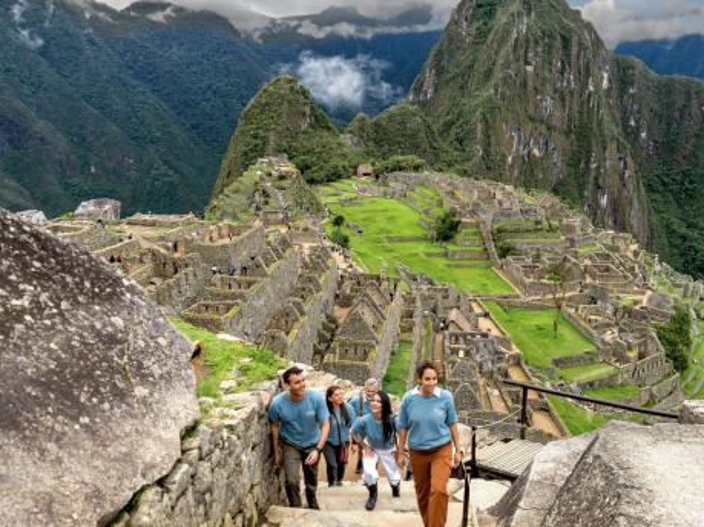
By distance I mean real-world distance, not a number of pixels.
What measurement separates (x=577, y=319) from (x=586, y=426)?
12.7 metres

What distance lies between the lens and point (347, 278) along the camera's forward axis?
27648 millimetres

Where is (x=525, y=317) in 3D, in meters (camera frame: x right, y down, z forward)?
(9.97, 3.14, 37.33)

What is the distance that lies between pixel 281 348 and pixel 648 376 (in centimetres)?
2299

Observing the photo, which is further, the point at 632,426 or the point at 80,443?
the point at 632,426

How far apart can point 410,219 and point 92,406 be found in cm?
5419

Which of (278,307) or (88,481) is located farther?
(278,307)

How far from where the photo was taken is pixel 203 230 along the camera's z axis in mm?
26125

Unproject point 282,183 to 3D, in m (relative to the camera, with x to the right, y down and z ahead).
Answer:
(-5.86, -7.08, 59.18)

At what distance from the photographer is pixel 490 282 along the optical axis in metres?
43.7

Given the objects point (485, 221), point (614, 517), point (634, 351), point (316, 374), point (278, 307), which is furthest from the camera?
point (485, 221)

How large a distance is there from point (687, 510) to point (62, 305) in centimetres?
434

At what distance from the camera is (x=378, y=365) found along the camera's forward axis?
20.6 metres

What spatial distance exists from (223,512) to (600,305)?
128 ft

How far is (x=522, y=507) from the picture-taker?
526 cm

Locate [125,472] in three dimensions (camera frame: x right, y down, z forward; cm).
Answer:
(-141, 131, 448)

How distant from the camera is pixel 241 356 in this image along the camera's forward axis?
7649 millimetres

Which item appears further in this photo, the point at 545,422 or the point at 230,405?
the point at 545,422

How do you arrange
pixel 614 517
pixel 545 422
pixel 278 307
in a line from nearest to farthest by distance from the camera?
pixel 614 517 < pixel 278 307 < pixel 545 422

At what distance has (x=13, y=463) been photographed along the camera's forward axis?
3942 millimetres

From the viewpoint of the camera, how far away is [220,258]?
75.5 ft

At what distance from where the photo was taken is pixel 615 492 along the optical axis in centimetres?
405

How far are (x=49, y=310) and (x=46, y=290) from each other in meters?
0.18
